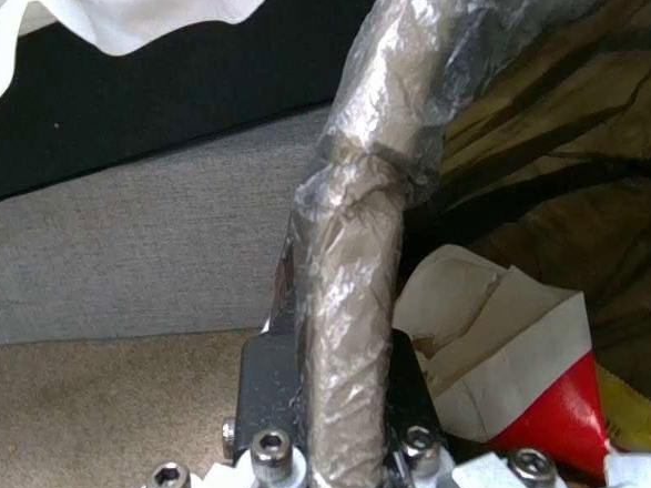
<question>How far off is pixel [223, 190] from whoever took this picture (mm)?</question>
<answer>469</answer>
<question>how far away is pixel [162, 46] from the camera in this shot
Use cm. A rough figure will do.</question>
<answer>38</answer>
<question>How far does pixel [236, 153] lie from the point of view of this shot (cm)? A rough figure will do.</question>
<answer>45</answer>
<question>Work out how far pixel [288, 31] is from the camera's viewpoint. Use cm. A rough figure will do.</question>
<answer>40</answer>
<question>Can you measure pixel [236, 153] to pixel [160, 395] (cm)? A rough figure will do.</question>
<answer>20</answer>
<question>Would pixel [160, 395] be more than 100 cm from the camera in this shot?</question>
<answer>No</answer>
